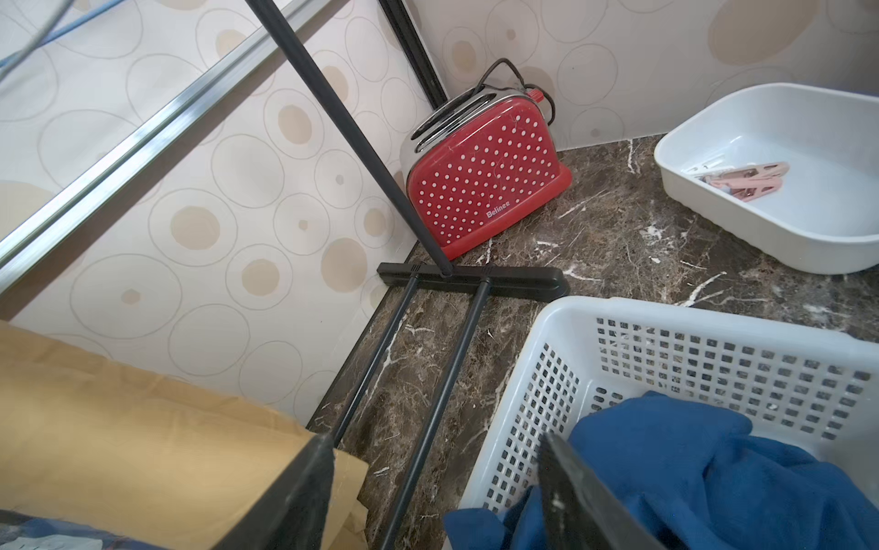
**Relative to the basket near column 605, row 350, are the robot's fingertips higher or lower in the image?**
lower

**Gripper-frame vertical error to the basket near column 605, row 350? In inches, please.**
down by 4.9 in

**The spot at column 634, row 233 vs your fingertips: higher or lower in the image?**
higher

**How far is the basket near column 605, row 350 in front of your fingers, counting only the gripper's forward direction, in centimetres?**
19.1 cm

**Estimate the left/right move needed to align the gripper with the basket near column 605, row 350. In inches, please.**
right by 7.0 in

